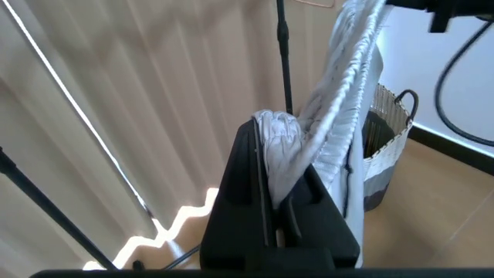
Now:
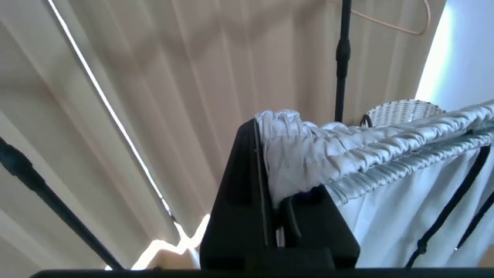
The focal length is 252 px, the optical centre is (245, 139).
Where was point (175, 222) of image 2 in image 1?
[151, 216]
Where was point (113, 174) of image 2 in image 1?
[83, 170]
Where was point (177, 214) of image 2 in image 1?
[152, 207]
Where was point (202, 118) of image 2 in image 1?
[166, 107]
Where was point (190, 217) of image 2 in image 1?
[165, 209]
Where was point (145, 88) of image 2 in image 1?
[107, 80]
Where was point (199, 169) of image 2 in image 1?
[169, 158]
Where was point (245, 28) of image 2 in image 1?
[198, 19]
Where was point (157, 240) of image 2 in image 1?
[135, 236]
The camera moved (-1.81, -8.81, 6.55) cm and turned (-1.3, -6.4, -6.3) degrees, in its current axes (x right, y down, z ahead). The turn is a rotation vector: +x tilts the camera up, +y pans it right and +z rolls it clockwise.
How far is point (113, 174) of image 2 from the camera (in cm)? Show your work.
Same point in image 1: (83, 170)
Lens distortion: small
Without the rotation = (83, 170) rotated by (1.3, 6.4, 6.3) degrees = (119, 147)
Shift in y = 147 - 174 = -27 px
Pixels from centre = 147 - 139 = 8 px
Depth = (focal length * move down - pixels from centre * move ahead) / shift = (252 * (-8.81) - 8 * 6.55) / (-27) = (-2220.12 - 52.4) / (-27) = -2272.52 / (-27) = 84.2 cm
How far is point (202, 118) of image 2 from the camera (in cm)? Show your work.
Same point in image 1: (166, 107)
Lens distortion: small
Without the rotation = (166, 107) rotated by (1.3, 6.4, 6.3) degrees = (200, 95)
Shift in y = 95 - 118 = -23 px
Pixels from centre = 95 - 139 = -44 px
Depth = (focal length * move down - pixels from centre * move ahead) / shift = (252 * (-8.81) - (-44) * 6.55) / (-23) = (-2220.12 - (-288.2)) / (-23) = -1931.92 / (-23) = 84.0 cm
